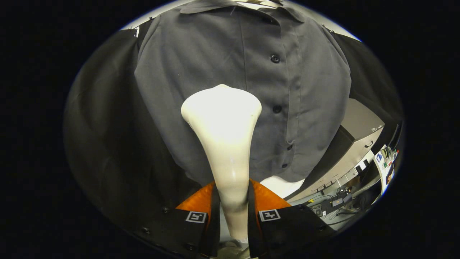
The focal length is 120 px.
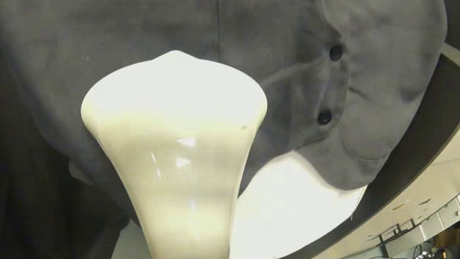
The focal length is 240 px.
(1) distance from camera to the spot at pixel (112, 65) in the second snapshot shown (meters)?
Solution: It's roughly 0.163 metres from the lens.
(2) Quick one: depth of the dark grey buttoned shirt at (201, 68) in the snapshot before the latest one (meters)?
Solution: About 0.145 metres.
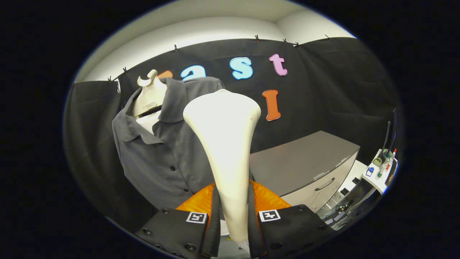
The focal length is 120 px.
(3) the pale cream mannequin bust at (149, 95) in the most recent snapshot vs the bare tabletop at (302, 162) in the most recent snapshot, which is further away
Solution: The bare tabletop, it's more distant.
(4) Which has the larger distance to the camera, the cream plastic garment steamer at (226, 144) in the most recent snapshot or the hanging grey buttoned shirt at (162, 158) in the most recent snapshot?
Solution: The hanging grey buttoned shirt is farther.
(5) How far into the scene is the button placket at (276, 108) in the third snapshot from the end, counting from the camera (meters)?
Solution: 0.184 metres, roughly.
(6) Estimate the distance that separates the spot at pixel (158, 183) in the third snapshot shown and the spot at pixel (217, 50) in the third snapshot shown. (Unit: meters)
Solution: I'd say 1.197 metres.
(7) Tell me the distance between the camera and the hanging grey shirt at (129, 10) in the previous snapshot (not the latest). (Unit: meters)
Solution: Roughly 0.143 metres from the viewpoint.
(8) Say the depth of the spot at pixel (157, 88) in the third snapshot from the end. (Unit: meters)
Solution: Approximately 0.155 metres.
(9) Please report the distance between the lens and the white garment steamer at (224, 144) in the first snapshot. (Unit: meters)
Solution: Somewhere near 0.120 metres.
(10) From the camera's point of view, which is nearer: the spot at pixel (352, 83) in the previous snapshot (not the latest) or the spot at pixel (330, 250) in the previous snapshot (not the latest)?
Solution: The spot at pixel (352, 83) in the previous snapshot (not the latest), it seems.
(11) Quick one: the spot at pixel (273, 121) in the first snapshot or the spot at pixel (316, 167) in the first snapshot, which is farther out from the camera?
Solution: The spot at pixel (316, 167) in the first snapshot is farther.
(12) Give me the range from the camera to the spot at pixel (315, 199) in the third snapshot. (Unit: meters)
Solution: Close to 0.354 metres.
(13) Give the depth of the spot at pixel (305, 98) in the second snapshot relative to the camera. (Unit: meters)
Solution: Somewhere near 0.208 metres.
